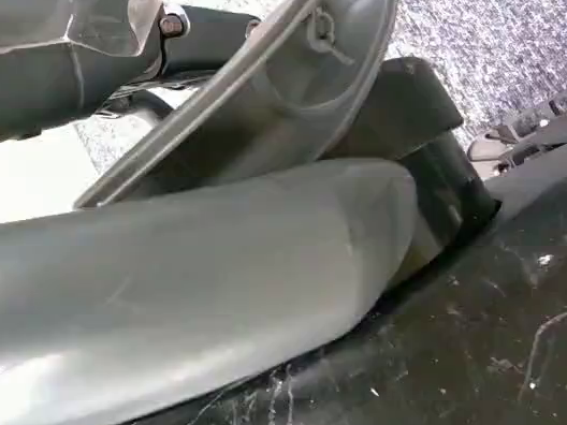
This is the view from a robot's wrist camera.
In camera coordinates, the spot at pixel x=390, y=369 has a depth of 0.103 meters.
Of the spot at pixel x=465, y=376 and the spot at pixel x=499, y=228, the one nearer the lens is the spot at pixel x=465, y=376.
The straight-line distance between the spot at pixel x=391, y=396 and the spot at pixel x=526, y=365 is 0.034 meters.
The spot at pixel x=526, y=365 sits 0.110 meters from the camera.
The distance from the camera to the spot at pixel x=423, y=345 is 0.106 meters.
Seen from the camera, the spot at pixel x=391, y=396 lies at a depth of 0.101 meters.
The spot at pixel x=423, y=308 has a depth from the camera of 0.109 meters.
